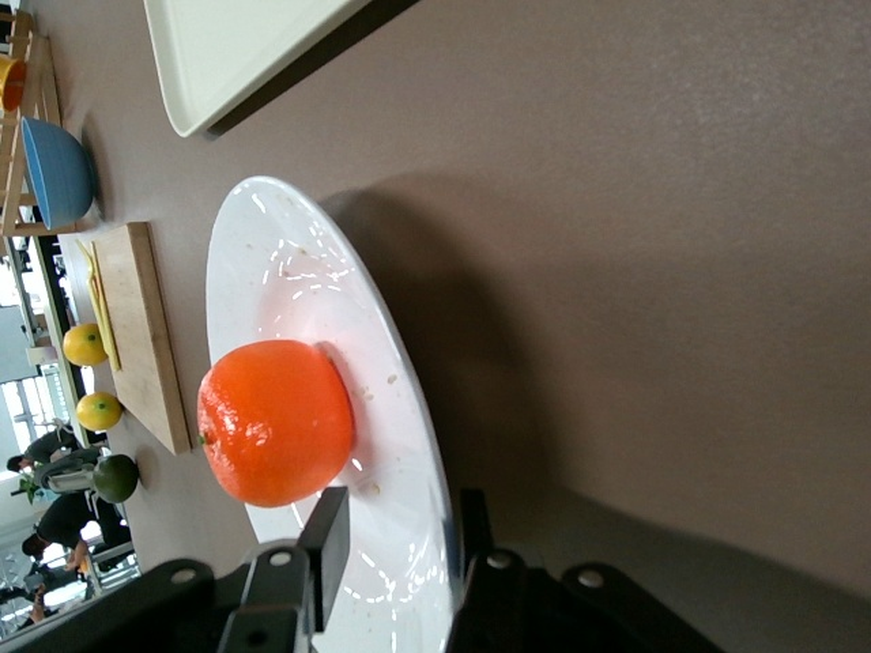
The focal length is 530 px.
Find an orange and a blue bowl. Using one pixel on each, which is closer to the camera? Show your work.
Orange: pixel (274, 407), depth ≈ 18.7 cm
Blue bowl: pixel (59, 162), depth ≈ 60.8 cm
Depths: 18.7 < 60.8
Closer to the camera: orange
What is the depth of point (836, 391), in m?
0.101
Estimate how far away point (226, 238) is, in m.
0.224
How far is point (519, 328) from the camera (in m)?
0.160
